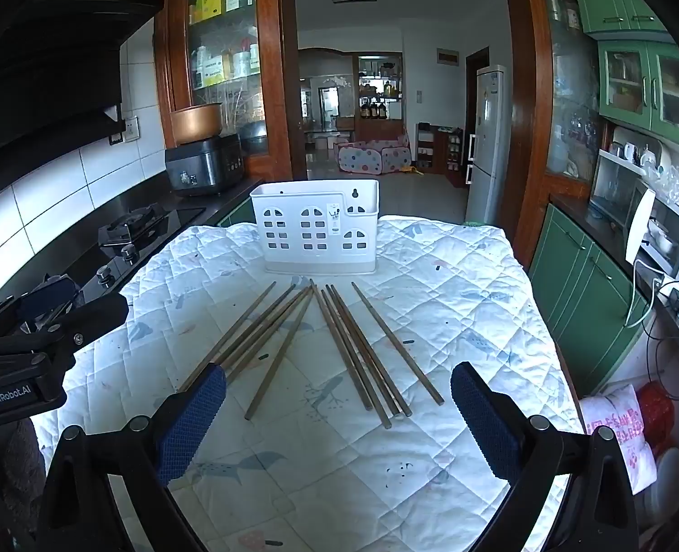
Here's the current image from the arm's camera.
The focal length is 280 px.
Of the cloth seen at (450, 269) and pixel (349, 47), the camera is closer to the cloth seen at (450, 269).
The offset in depth of the holder seen at (317, 228) relative to pixel (263, 388) is 5 inches.
From where the picture was taken, pixel (334, 143) is about 181 inches away.
Pixel (418, 183) is at a depth of 139 inches.
Pixel (349, 47) and the cloth seen at (450, 269) are 195 inches apart.
The z-distance from the camera to pixel (406, 75) is 135 inches.
Seen from the camera, pixel (296, 517) lies at a depth of 7 inches.
The camera is separated from pixel (132, 411) by 10 inches.
